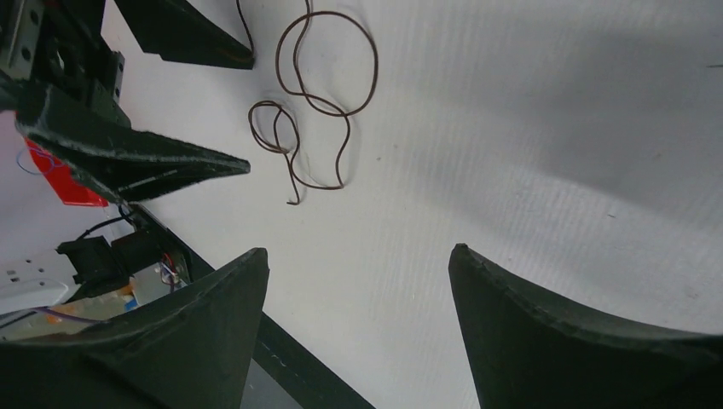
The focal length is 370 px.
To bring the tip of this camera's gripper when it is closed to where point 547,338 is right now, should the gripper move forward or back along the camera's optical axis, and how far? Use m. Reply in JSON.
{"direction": "back", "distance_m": 0.079}

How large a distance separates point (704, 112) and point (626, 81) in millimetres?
27

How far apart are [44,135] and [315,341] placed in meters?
0.303

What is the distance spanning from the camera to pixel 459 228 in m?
0.214

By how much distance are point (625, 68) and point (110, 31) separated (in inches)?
19.85

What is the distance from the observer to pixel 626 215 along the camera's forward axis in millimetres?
155

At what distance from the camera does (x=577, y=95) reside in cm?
15.0

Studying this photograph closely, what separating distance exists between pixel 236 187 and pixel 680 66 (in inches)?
13.53

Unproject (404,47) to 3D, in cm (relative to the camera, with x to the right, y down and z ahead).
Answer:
(2.5, -8.2, 19.3)

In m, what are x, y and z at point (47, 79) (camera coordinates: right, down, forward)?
(-0.169, -0.067, 0.200)

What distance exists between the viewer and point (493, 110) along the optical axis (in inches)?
6.91

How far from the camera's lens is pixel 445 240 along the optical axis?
0.224 metres

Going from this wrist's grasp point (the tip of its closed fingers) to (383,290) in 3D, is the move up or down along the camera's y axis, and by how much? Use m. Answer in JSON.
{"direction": "down", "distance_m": 0.051}

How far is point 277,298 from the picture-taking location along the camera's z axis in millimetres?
409

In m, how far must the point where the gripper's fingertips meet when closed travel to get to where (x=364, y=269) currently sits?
0.142

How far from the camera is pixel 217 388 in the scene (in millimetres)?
95

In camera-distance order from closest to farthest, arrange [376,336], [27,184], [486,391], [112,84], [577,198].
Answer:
1. [486,391]
2. [577,198]
3. [112,84]
4. [376,336]
5. [27,184]

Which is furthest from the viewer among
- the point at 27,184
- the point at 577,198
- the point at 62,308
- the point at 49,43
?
the point at 27,184

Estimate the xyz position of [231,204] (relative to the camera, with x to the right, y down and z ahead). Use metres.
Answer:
(-0.136, 0.003, 0.396)

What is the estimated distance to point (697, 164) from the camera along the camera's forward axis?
134mm

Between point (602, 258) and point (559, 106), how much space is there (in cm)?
7.4

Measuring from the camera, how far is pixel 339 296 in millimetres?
324

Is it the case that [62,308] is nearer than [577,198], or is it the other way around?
[577,198]

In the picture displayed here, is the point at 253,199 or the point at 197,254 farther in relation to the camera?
the point at 197,254

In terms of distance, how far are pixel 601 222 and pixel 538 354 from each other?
11.7 cm

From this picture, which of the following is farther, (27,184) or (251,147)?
(27,184)

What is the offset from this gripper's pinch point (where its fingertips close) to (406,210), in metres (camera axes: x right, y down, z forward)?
(0.033, -0.012, 0.086)
